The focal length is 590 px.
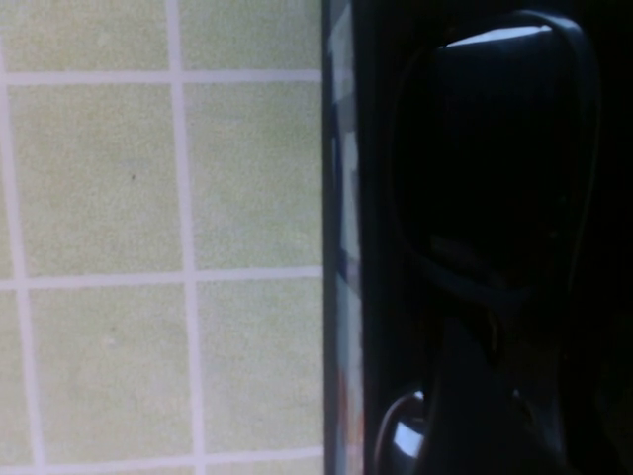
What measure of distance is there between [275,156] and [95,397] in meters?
0.074

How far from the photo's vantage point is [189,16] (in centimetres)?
13.8

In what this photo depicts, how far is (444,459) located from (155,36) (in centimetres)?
11.2

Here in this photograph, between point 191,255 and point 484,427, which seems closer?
point 484,427

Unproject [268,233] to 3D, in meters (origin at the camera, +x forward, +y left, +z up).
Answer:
(0.147, 0.010, 0.003)

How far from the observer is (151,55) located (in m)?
0.139

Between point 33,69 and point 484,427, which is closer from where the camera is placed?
point 484,427

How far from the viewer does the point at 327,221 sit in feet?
0.485

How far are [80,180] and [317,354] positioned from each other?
0.236 ft

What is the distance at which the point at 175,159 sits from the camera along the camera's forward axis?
0.467 feet

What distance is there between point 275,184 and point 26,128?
59 mm

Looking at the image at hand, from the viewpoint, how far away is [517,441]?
7.5 cm

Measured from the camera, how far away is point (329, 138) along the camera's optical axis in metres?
0.145

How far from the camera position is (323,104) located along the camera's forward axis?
0.471ft

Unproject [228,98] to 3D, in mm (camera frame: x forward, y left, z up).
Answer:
(141, 19, 35)

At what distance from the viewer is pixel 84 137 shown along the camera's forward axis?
0.459 feet

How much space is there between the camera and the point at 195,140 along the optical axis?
14.2cm

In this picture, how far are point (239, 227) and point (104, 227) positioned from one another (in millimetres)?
32

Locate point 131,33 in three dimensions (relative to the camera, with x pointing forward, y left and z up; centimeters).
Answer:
(13.7, 4.1, 4.8)

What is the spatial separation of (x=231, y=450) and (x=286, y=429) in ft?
0.049

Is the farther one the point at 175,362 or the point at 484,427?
the point at 175,362
